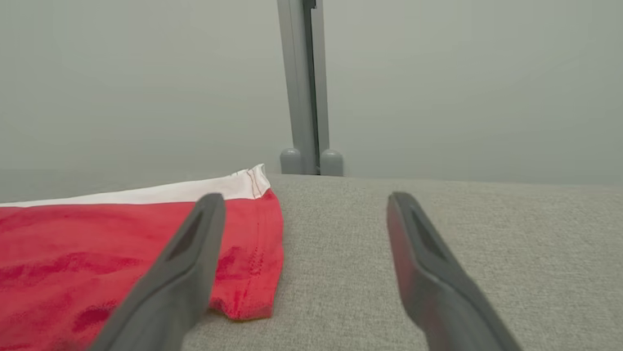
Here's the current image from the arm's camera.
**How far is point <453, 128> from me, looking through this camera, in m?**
About 0.632 meters

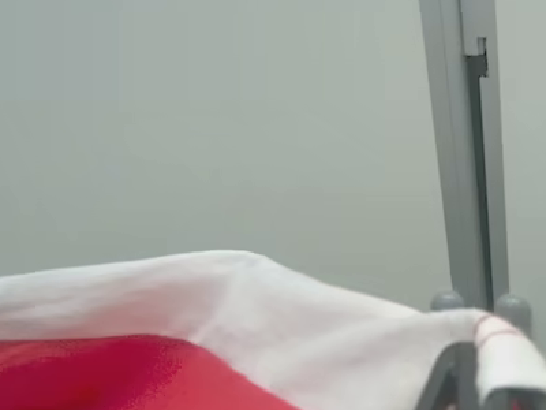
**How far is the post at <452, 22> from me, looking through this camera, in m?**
About 0.620 meters

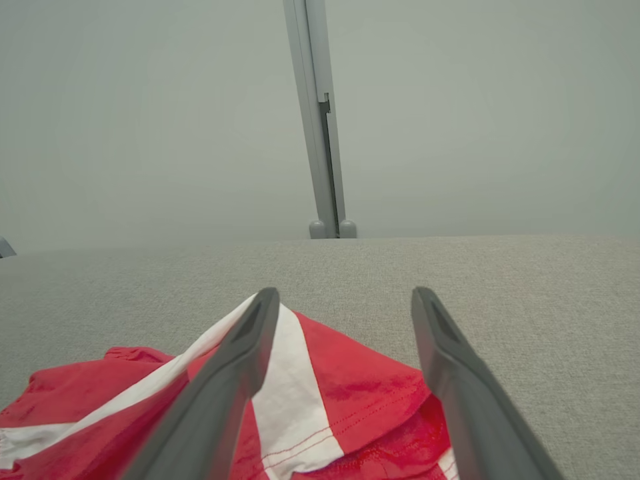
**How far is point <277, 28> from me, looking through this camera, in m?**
About 0.603 meters

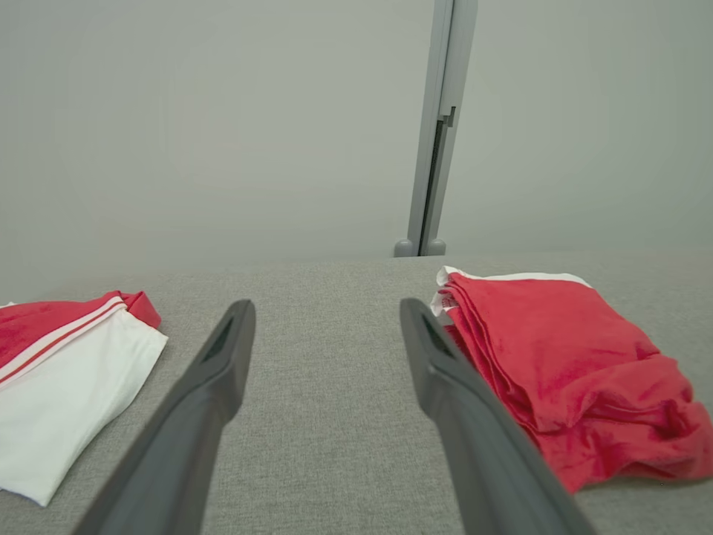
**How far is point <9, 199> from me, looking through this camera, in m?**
About 0.642 meters

